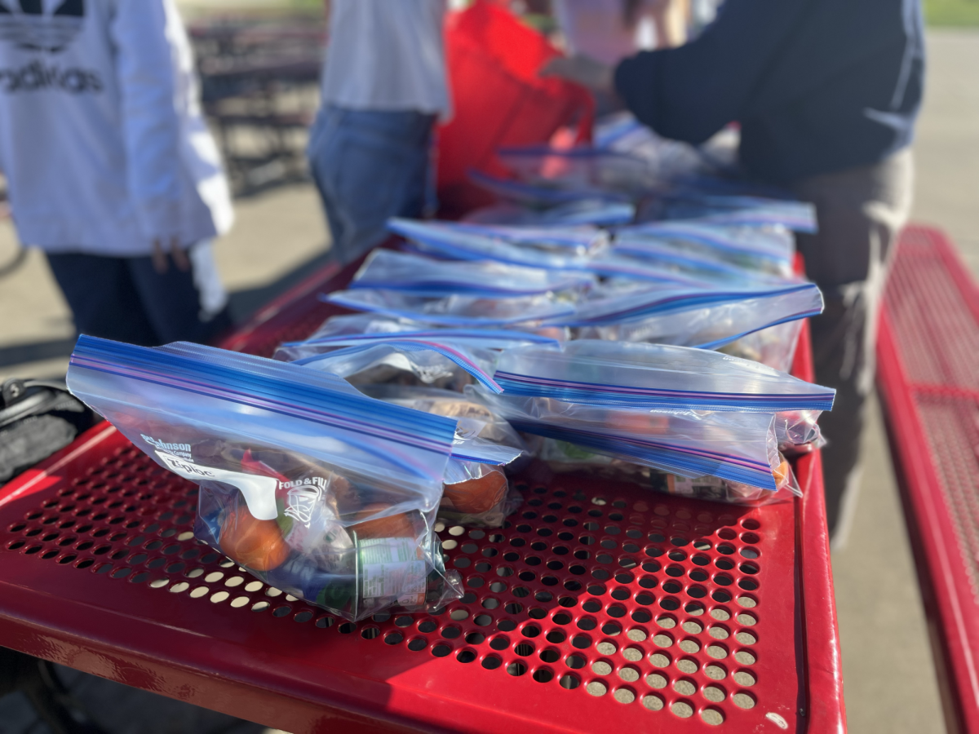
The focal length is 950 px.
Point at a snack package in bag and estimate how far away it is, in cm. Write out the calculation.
Pixel: (288, 468)
Opposite edges: (77, 344), (458, 579)
Size in the image = √((458 − 77)² + (579 − 344)²) = 448 px
True size ≈ 32.5 cm
Distance from the camera = focal length × true size / size in the image = 950 × 32.5 / 448 = 68.9 cm
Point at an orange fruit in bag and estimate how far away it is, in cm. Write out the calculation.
Pixel: (253, 540)
Opposite edges: (222, 522), (285, 561)
Size in the image = √((285 − 222)² + (561 − 522)²) = 74 px
True size ≈ 5.4 cm
Distance from the camera = focal length × true size / size in the image = 950 × 5.4 / 74 = 69.3 cm
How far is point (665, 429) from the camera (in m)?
0.757
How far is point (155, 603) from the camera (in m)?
0.698
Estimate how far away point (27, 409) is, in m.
0.849
